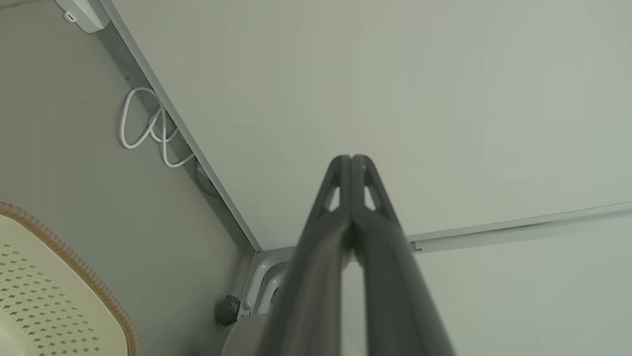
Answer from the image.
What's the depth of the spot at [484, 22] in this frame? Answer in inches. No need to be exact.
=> 21 inches.
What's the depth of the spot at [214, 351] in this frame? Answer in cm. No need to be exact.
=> 73 centimetres.
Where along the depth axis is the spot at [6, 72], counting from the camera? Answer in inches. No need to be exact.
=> 21 inches.
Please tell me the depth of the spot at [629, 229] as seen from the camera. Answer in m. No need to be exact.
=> 0.76 metres.
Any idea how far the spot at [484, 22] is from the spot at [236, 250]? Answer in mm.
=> 849 millimetres.
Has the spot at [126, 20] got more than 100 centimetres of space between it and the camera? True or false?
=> False.
